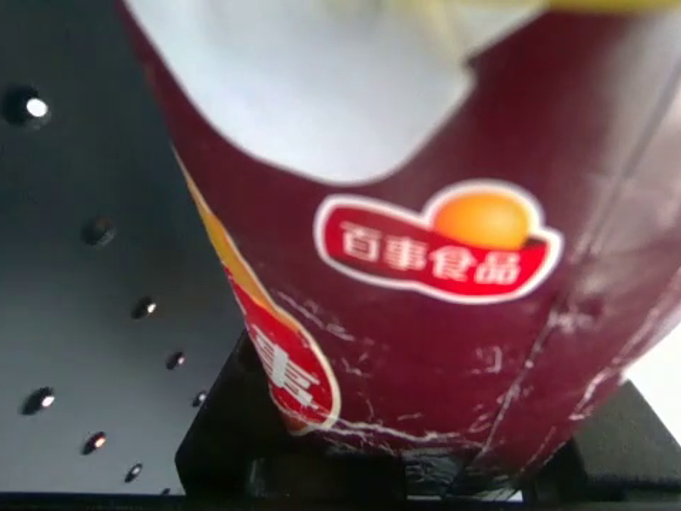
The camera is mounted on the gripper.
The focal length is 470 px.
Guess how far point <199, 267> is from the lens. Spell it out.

twelve centimetres

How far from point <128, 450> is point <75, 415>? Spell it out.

three centimetres

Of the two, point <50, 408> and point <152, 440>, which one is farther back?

point <152, 440>

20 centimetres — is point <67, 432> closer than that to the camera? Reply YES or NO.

YES

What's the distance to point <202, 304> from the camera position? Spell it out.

twelve centimetres

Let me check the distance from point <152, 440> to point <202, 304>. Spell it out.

four centimetres

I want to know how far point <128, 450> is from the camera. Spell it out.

thirteen centimetres

